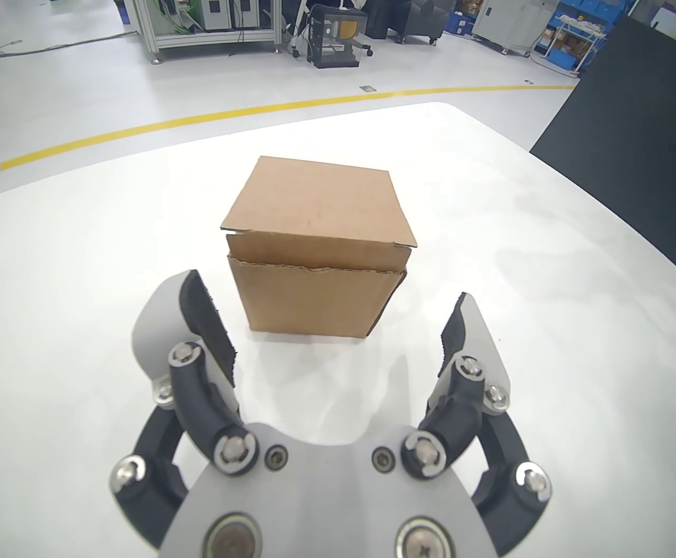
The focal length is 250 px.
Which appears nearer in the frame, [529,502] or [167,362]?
[529,502]

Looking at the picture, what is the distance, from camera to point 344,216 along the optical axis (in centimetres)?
12.1

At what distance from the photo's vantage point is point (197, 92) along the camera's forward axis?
1.738 metres

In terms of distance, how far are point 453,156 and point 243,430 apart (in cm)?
40.5

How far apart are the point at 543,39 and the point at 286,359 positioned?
307.82 inches

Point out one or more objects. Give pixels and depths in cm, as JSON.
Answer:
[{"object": "carton", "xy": [317, 248], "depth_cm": 11.2}]

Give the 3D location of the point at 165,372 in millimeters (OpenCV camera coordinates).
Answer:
(-54, 30, 81)

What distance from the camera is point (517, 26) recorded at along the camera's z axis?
3.701 meters

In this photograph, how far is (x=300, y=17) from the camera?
216.9cm

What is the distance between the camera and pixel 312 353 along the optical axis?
17.4 cm

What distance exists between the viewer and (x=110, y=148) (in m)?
1.309

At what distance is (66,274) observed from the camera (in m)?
0.186

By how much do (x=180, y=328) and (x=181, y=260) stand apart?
147mm

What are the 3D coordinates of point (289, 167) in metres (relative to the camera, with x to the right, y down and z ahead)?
(-0.023, -0.066, 0.144)

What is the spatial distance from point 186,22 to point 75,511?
10.325ft

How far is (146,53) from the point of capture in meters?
2.112

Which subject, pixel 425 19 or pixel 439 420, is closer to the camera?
pixel 439 420

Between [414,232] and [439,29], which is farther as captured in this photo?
[439,29]
